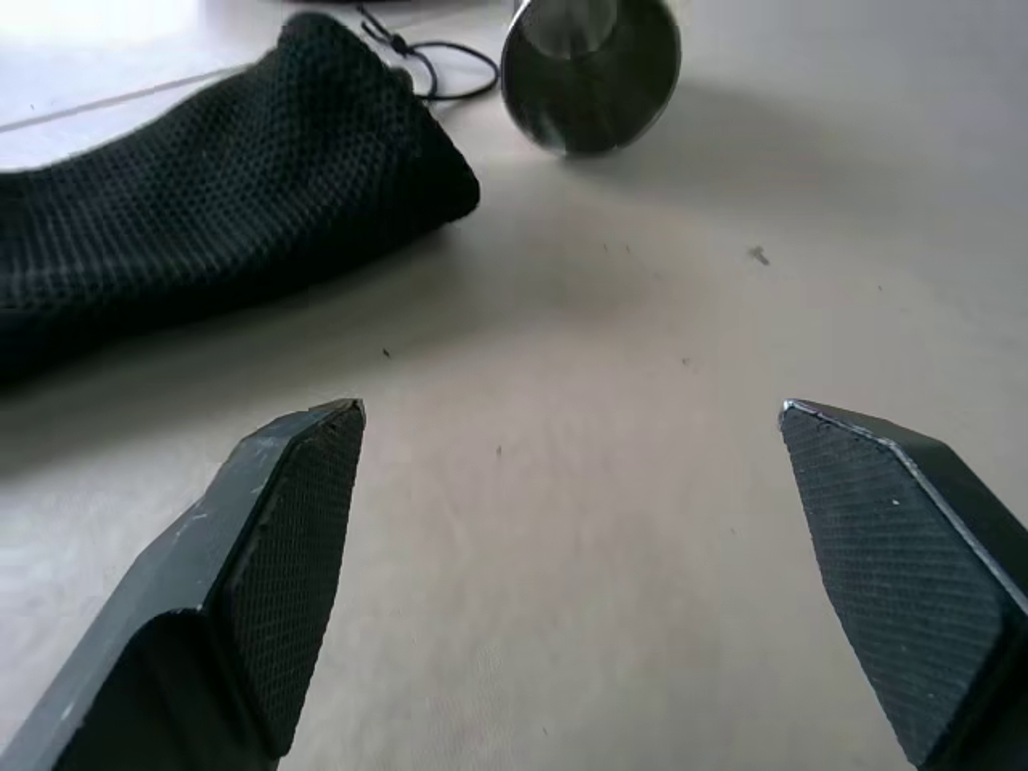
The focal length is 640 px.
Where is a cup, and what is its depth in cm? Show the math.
Pixel: (590, 65)
Endpoints: (501, 78), (678, 78)
Size in the image = 678 - 501 = 177 px
Physical size ≈ 6.4 cm
Distance = focal length * physical size / size in the image = 640 * 6.4 / 177 = 23.1 cm
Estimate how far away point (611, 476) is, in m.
0.153
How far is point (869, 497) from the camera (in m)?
0.078
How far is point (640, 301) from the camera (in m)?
0.189
